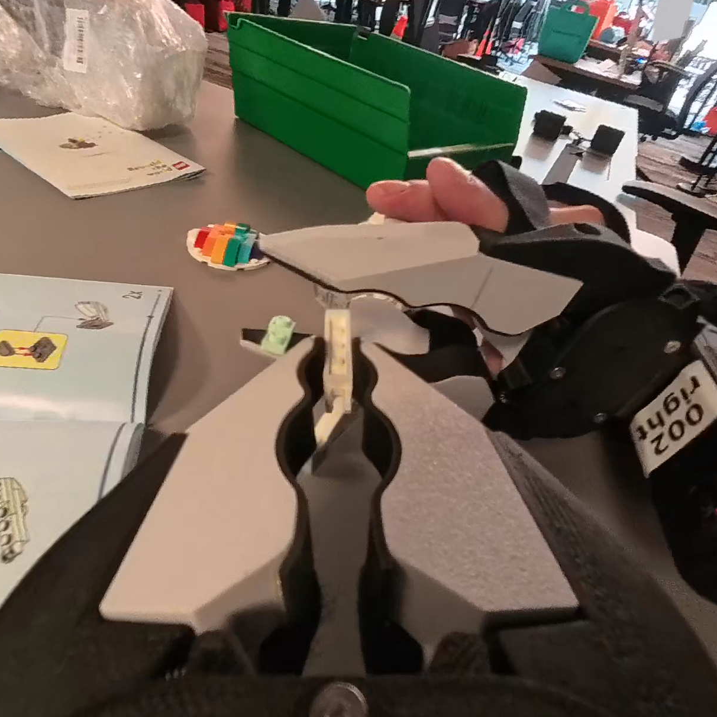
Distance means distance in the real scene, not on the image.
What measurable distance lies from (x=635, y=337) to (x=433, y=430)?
0.12 metres

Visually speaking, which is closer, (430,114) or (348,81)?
(348,81)

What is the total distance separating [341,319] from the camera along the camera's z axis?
142 mm

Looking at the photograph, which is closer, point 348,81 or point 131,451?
point 131,451

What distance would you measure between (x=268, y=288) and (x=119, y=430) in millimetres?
163

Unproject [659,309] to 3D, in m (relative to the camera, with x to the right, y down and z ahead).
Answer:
(0.102, -0.016, 0.168)

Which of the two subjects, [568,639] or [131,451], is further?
[131,451]

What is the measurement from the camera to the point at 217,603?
62 millimetres

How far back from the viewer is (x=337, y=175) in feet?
1.73

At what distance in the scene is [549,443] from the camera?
0.27 m

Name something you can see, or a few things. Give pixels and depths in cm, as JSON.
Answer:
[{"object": "rainbow-coloured Lego disc", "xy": [229, 244], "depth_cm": 34.1}, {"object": "green bin", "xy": [378, 105], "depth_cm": 44.8}, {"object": "small light-green brick", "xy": [278, 332], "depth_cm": 16.6}, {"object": "bubble-wrapped package", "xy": [40, 38], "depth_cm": 49.3}]

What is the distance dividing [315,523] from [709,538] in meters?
0.14

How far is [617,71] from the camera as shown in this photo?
350.7 centimetres

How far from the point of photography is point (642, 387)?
19.4 cm

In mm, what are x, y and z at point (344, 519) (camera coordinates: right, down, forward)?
(-7, 70, 203)

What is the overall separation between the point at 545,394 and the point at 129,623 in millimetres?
167

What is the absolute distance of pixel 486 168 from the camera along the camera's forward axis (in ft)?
0.60

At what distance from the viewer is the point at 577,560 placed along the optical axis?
2.76 inches
